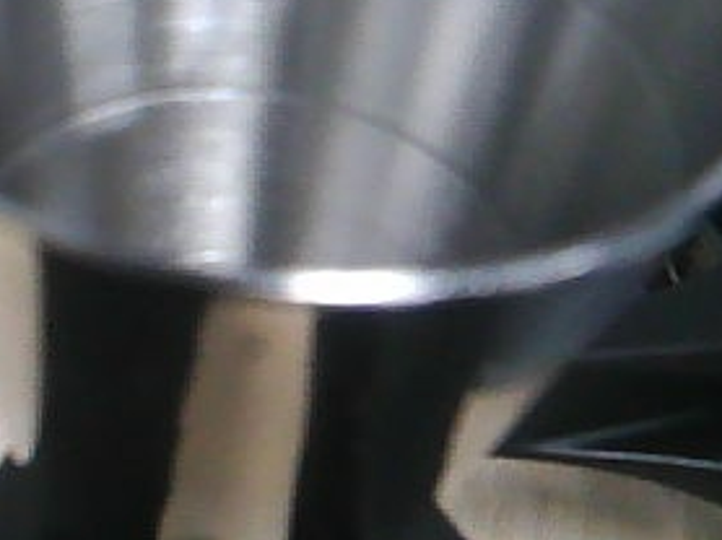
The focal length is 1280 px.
Find the distance between the spot at (344, 198) and the camera. Answer in cm. Answer in a sentence. -> The spot at (344, 198) sits about 11.9cm away.
Estimate the distance that separates the spot at (606, 167) and the spot at (344, 198). Answer in cm. Tell me briefly. -> About 2.9cm apart.
From the camera, how far is the spot at (276, 416), in cm? Answer in a sentence. -> Its depth is about 6.5cm.
